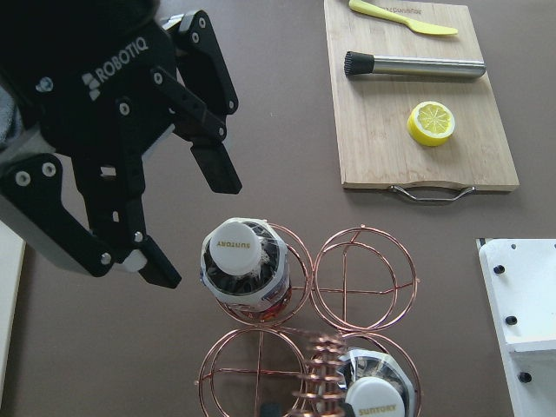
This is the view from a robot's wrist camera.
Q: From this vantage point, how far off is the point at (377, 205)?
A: The point at (377, 205) appears at a camera distance of 51.9 centimetres.
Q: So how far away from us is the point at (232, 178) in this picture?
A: Along the camera's viewing axis, the point at (232, 178) is 23.9 centimetres out.
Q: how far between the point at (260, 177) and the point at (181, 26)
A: The distance separating the point at (260, 177) and the point at (181, 26) is roughly 33.1 centimetres.
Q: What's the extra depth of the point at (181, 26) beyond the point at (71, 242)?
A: Taking the point at (71, 242) as the reference, the point at (181, 26) is farther away by 4.1 centimetres.
